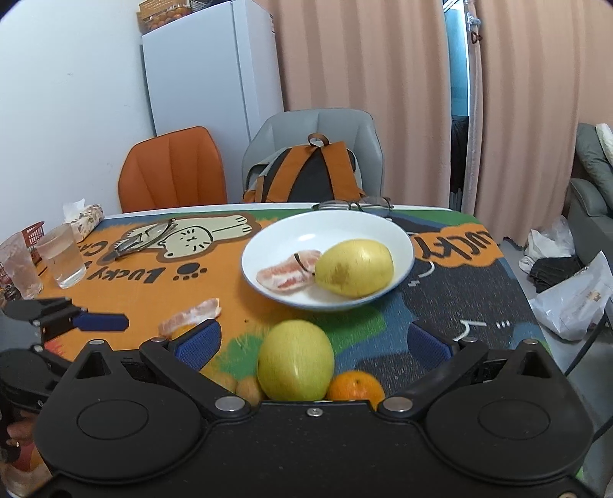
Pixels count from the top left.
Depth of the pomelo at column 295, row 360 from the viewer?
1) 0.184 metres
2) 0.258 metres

1

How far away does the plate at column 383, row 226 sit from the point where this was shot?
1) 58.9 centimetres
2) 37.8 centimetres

2

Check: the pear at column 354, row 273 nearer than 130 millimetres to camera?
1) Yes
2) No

2

